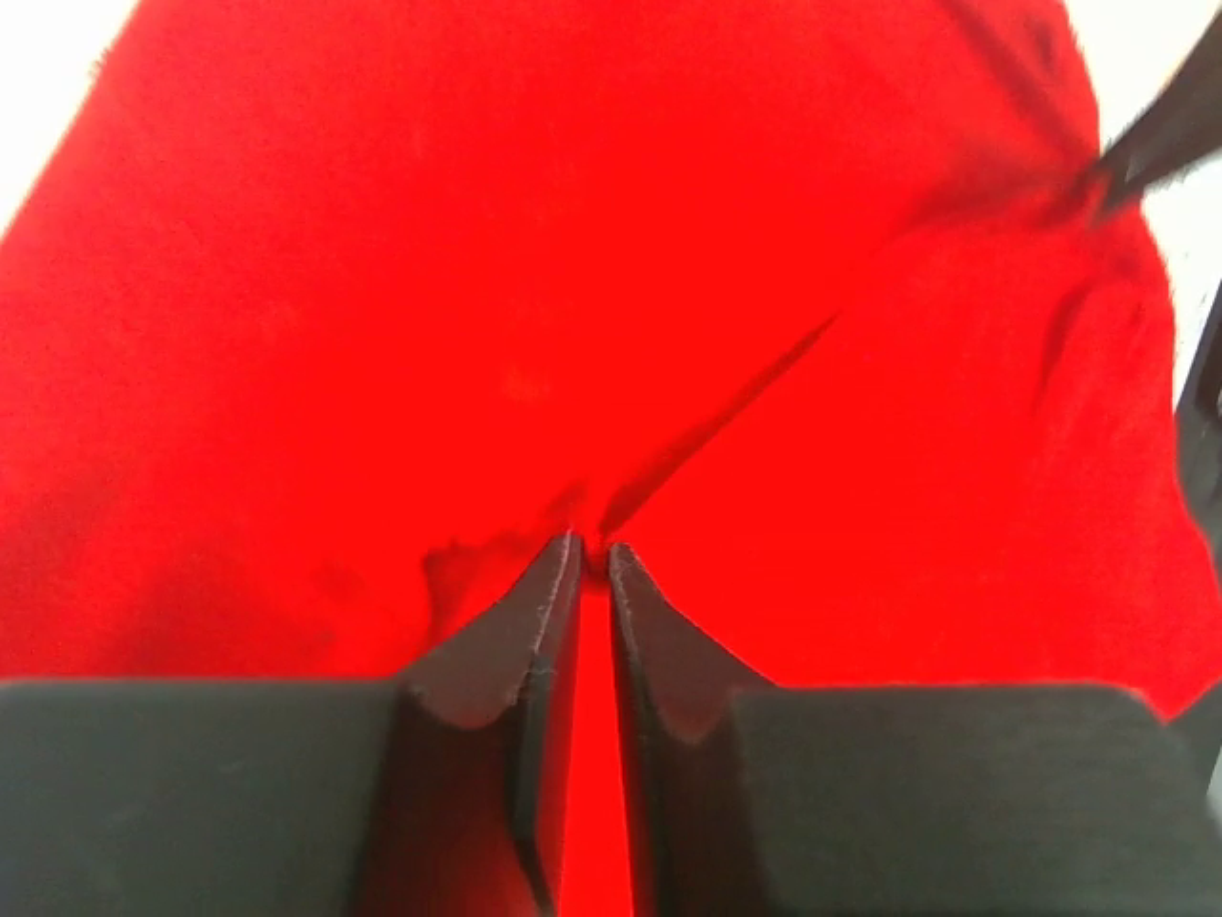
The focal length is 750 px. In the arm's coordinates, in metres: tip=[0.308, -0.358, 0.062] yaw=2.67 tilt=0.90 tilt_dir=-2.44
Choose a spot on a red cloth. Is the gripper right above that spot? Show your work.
Red cloth: at (375, 281)
Going straight down, the gripper lands at: (508, 523)
Error right in the image: about -0.032 m
Error up in the image: about 0.059 m
Image right, in the arm's axes = (cos(yaw), sin(yaw)) = (cos(2.67), sin(2.67)) = (-0.891, 0.454)
Image up, in the arm's axes = (-sin(yaw), cos(yaw)) = (-0.454, -0.891)
Move = error right * image right + error up * image up = -0.032 * (-0.891, 0.454) + 0.059 * (-0.454, -0.891) = (0.002, -0.067) m
Target = tip + move = (0.308, -0.358) + (0.002, -0.067) = (0.310, -0.425) m
Distance to move = sqrt(0.002^2 + (-0.067)^2) = 0.067 m
Lined up (within 0.02 m)? 0.067 >= 0.02, so no
